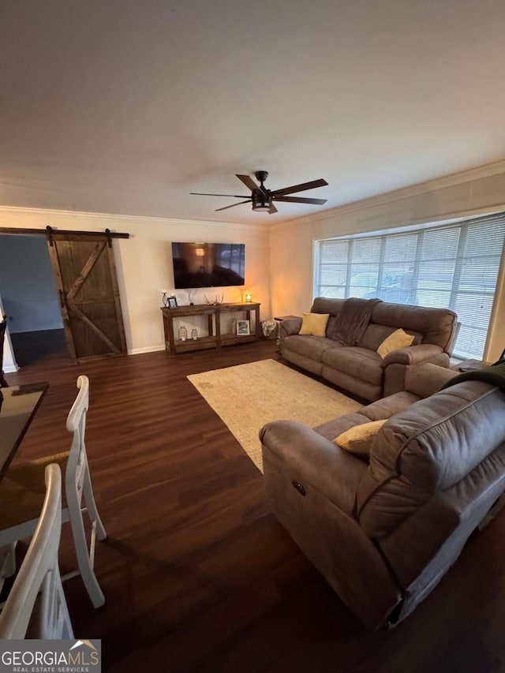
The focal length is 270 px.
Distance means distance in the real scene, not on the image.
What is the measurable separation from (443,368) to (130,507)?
2514mm

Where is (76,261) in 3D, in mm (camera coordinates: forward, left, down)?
(4355, 2819, -1198)

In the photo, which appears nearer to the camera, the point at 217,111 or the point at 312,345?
the point at 217,111

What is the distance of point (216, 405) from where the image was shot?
10.1 feet

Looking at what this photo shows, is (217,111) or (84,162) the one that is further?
(84,162)

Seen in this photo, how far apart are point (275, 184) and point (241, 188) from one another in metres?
0.41

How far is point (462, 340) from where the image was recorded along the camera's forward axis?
133 inches

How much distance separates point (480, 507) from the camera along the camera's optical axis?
1.08m

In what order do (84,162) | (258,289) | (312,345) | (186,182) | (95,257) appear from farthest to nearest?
(258,289), (95,257), (312,345), (186,182), (84,162)

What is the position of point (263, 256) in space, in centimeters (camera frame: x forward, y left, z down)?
(609, -24, -180)

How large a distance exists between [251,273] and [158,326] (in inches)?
89.4

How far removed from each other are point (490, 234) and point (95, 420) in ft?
15.3

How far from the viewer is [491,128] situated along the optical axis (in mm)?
1965

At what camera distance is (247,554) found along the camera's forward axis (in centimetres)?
149

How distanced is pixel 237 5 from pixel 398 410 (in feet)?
7.67

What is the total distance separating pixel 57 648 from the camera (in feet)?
2.07

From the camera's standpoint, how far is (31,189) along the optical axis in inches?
122

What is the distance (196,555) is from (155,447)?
3.50 ft

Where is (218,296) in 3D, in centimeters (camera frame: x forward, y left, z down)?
(571, 70, -84)

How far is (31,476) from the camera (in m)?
1.33

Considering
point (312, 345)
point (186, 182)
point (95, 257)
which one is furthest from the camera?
point (95, 257)

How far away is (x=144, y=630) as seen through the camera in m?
1.18

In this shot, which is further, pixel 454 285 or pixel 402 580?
pixel 454 285
